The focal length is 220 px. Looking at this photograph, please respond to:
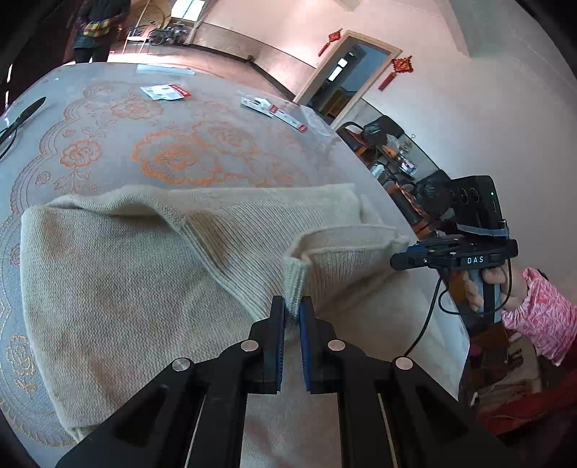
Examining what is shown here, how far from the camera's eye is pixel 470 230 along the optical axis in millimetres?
207

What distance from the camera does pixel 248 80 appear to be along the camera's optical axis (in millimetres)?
3632

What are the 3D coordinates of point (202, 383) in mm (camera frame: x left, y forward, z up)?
(31, 64, -49)

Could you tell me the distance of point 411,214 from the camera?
2343 mm

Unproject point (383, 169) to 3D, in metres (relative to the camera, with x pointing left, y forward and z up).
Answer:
(-1.280, 2.678, 1.031)

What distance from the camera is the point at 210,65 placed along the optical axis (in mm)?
3258

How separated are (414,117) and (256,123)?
3.318 metres

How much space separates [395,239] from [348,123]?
3432 mm

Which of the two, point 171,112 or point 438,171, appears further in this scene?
point 438,171

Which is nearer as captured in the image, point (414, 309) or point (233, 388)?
point (233, 388)

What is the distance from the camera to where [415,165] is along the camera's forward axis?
8.737 feet

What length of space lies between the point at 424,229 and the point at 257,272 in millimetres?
2656

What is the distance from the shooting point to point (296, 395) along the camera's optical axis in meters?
0.138

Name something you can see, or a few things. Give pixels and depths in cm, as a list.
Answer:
- table (180, 119): 27.5 cm

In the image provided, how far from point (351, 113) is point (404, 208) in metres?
2.180

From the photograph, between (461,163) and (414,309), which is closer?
(414,309)

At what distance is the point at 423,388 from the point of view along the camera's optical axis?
0.174ft

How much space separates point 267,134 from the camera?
1.274 ft
